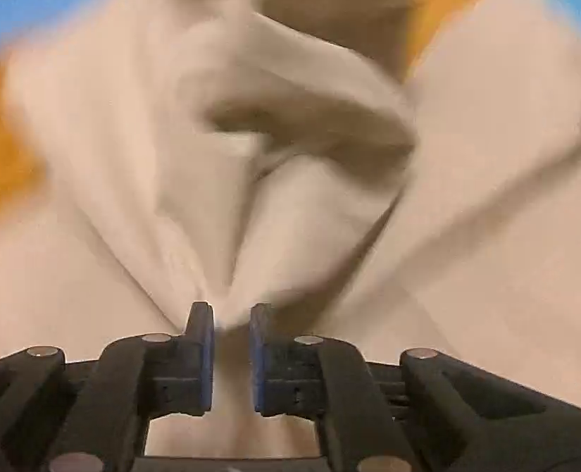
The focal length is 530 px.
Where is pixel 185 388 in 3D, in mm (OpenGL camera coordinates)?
(-20, -31, -101)

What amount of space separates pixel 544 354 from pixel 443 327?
56 mm

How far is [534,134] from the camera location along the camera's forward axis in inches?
12.36

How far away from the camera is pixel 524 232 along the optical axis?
27.9 centimetres

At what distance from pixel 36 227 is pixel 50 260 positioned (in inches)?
0.92

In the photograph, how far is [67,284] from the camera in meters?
0.26

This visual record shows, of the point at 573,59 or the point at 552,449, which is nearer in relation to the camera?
the point at 552,449

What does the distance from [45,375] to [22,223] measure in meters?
0.22

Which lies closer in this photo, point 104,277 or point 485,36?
point 104,277

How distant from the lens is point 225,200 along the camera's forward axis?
193mm

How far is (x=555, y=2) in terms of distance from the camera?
1.449ft

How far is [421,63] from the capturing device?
1.173ft

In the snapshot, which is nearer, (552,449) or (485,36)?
(552,449)

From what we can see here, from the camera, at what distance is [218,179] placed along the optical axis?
0.19 meters

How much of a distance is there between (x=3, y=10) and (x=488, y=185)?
20.42 inches

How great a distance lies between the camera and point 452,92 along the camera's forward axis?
1.112 ft

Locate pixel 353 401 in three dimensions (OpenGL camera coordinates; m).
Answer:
(0.011, -0.027, -0.084)

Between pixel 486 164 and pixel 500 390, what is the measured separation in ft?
0.79

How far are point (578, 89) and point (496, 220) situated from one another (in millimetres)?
147

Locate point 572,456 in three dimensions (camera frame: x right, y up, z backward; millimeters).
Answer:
(40, -32, -62)

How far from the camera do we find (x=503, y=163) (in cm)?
30.1

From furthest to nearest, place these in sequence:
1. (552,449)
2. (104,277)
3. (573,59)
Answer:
(573,59) > (104,277) > (552,449)

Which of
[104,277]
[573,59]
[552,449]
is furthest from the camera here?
[573,59]
